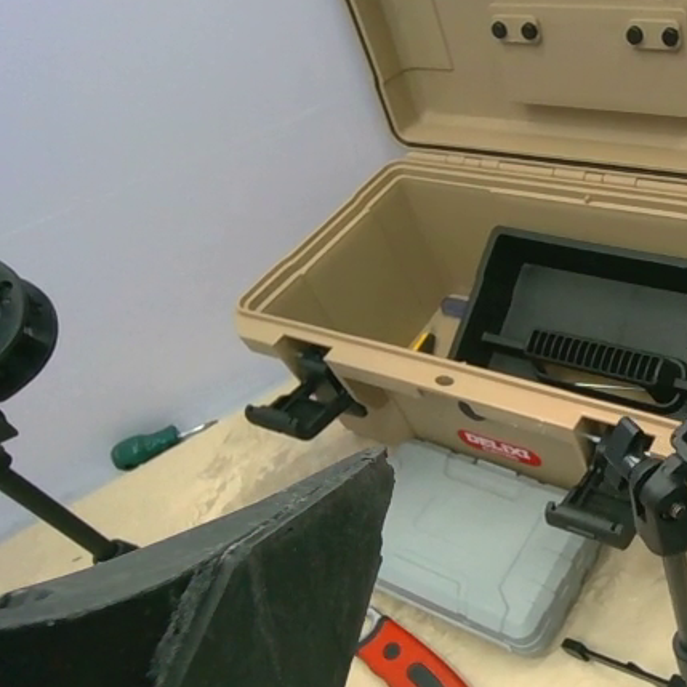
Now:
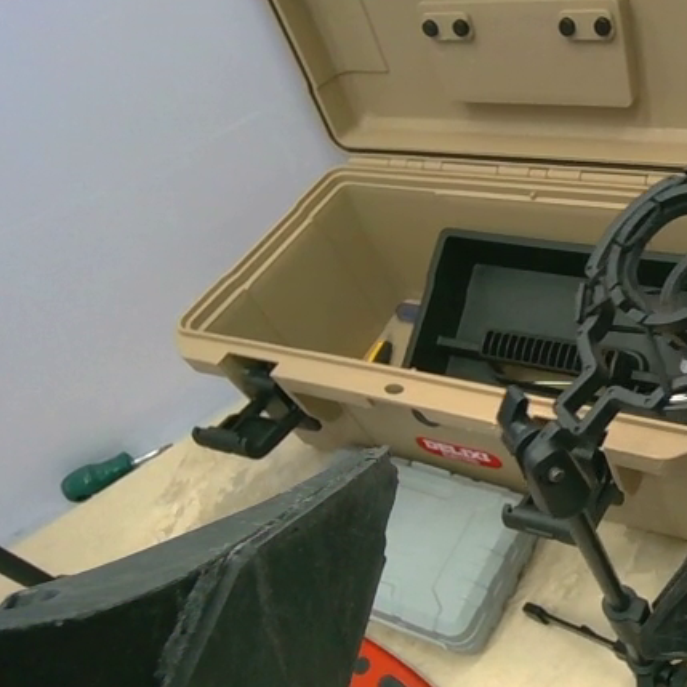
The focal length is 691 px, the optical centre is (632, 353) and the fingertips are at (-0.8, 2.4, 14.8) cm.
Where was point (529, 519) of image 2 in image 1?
[573, 518]
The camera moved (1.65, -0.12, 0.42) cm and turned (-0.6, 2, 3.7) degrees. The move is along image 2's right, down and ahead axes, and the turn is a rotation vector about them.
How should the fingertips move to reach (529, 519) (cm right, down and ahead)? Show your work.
Match in image 1: (573, 518)
Lens distortion: small
Without the rotation = (573, 518) rotated by (0.6, -2, -3.7) degrees = (559, 515)
Disparity in x = 559 − 529 = 30 px
Pixels from centre = 559 − 632 = -73 px
Depth = (focal length × move right − pixels from centre × move ahead) / disparity = (691 × 1.65 − (-73) × 0.42) / 30 = (1140.15 − (-30.66)) / 30 = 1170.81 / 30 = 39.0 cm
Right of the camera = (x − centre x) × depth / focal length = (529 − 632) × 39.0 / 691 = -5.8 cm
Down from the camera = (y − centre y) × depth / focal length = (519 − 353) × 39.0 / 691 = 9.4 cm
From the fingertips = (right, down, depth) − fingertips = (-5.8, 9.4, 39.0) − (-0.8, 2.4, 14.8) = (-5.0, 7.0, 24.2) cm
Would the fingertips close on that exact spot? no
